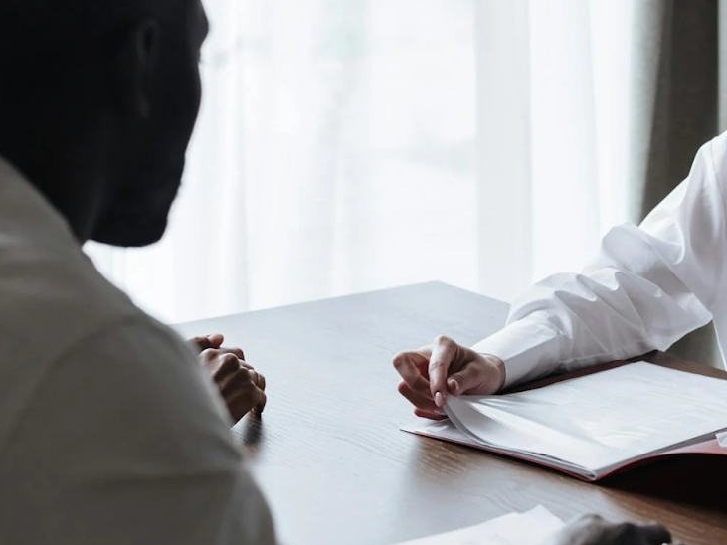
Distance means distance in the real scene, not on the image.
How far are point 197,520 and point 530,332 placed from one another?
847 mm

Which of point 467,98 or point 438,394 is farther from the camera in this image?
point 467,98

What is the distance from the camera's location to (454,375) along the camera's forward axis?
4.60 ft

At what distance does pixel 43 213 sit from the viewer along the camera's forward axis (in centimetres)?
73

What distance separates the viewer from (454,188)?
8.54 feet

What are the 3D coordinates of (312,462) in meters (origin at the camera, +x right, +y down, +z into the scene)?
(-0.04, 0.16, 1.26)

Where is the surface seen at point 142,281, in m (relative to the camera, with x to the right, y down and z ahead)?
(-0.34, 0.01, 2.31)

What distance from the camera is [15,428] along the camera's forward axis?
25.5 inches

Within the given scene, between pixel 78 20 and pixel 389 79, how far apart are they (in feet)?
5.77

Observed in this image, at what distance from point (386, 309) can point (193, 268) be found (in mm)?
630

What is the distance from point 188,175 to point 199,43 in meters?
1.44

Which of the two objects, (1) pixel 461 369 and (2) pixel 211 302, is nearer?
(1) pixel 461 369

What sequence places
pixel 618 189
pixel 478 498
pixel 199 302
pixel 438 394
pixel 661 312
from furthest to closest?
pixel 618 189, pixel 199 302, pixel 661 312, pixel 438 394, pixel 478 498

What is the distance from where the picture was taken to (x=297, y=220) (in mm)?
2432

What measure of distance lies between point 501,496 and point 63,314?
579 mm

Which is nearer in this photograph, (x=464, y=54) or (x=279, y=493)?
(x=279, y=493)

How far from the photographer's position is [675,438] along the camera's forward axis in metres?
1.23

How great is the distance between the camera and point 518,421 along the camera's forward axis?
1.32m

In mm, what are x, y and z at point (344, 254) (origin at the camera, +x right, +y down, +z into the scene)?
(-31, -31, 2486)

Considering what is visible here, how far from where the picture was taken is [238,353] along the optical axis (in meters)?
1.46

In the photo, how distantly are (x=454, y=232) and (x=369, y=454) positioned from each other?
137cm

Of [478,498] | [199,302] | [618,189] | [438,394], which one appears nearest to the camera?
[478,498]

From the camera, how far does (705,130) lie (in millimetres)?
2711
